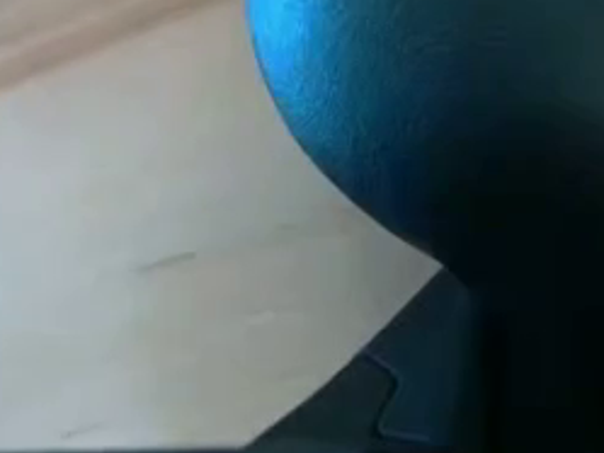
[request] Please report the distance between the lens and the matt black ladle at <530, 27>. In mm, please.
[reply] 79
[request] Which is nearer to us in this shot, the spot at <391, 383> or the spot at <287, 342>?
[reply] spot at <391, 383>
[request] Judging from the image, how far is the spot at <127, 219> from the matt black ladle at <530, 27>, in mm?
[reply] 66
[request] Let me know the depth of the spot at <530, 153>. In mm, please.
[reply] 80
